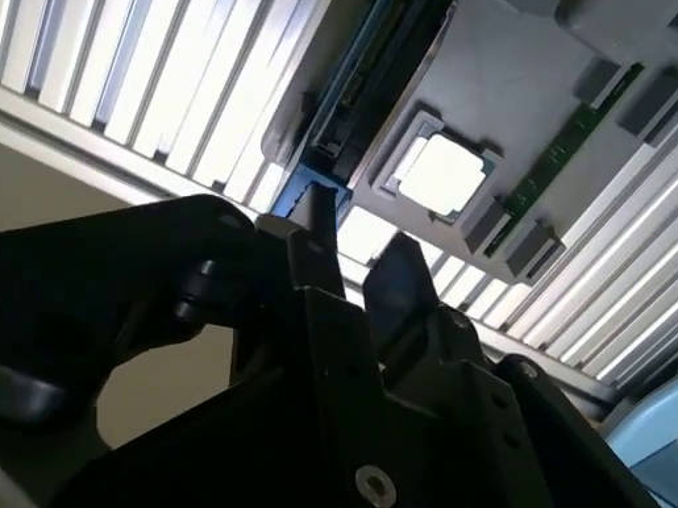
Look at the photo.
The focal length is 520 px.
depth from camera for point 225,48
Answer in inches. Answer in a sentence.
The depth of point 225,48 is 11.5in.
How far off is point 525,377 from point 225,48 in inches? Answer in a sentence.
Measured in 3D, the distance from point 225,48 to point 525,377 is 10.0in.
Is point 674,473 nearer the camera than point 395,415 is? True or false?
False
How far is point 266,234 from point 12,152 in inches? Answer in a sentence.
Measured in 3D, the distance from point 266,234 to point 12,152 is 11.5in.
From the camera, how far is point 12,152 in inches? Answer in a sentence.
The distance from the camera to point 12,152 is 12.9in.
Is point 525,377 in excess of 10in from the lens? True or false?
False
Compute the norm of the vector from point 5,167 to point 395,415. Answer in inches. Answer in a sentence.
As the crow flies, point 5,167 to point 395,415 is 13.6in.
